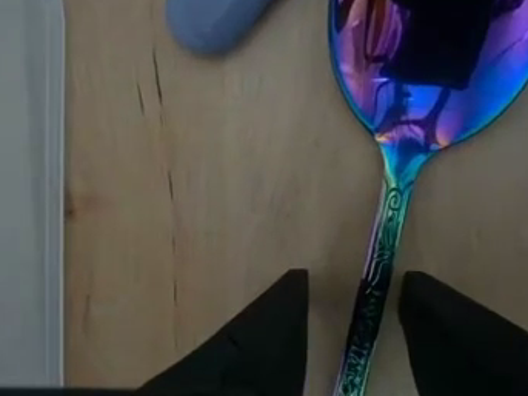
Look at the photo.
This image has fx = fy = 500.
From the fingertips, the distance to the iridescent purple-blue metal spoon at <447, 39> comes to 5.6 cm.
